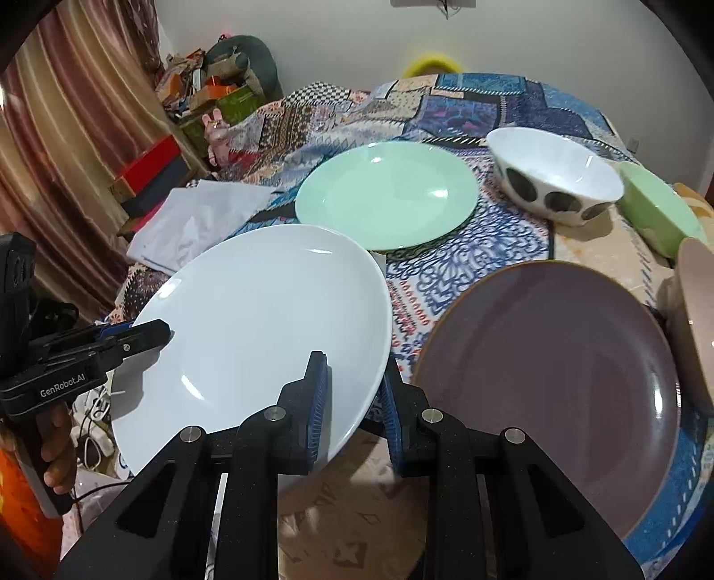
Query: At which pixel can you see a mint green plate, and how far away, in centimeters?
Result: 388,193, 26.6cm
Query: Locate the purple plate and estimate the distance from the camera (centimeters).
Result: 549,370, 12.2cm
